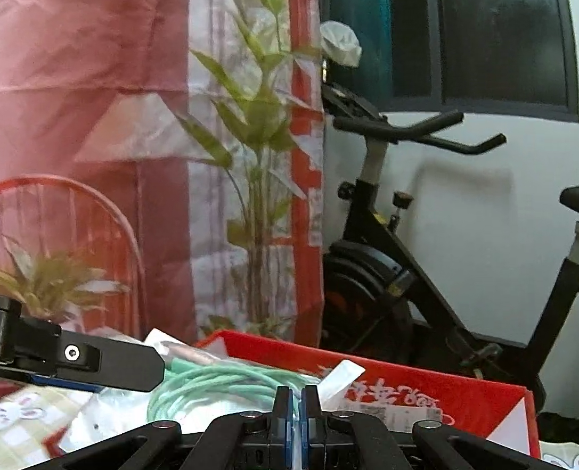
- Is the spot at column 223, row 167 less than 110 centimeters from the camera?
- Yes
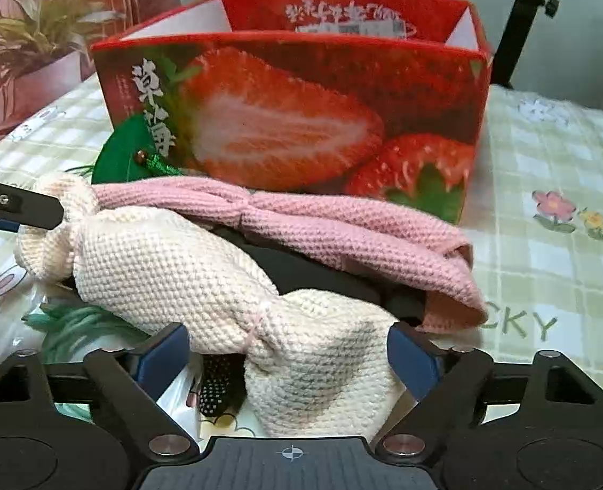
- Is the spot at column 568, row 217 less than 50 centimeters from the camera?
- Yes
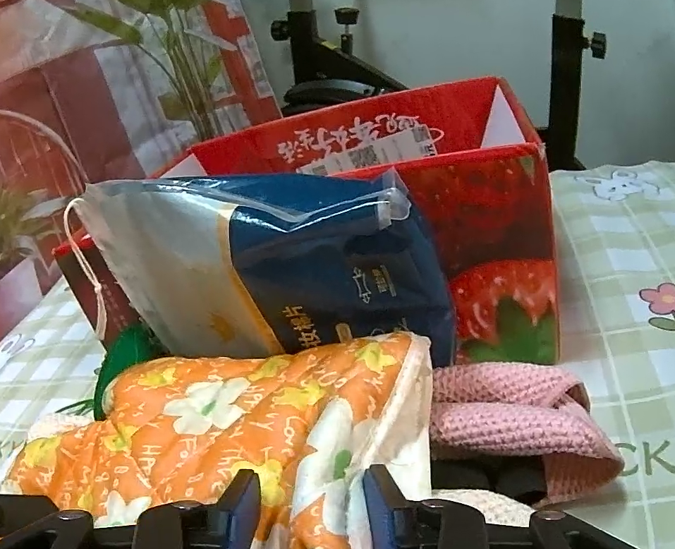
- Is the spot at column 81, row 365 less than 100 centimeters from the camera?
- Yes
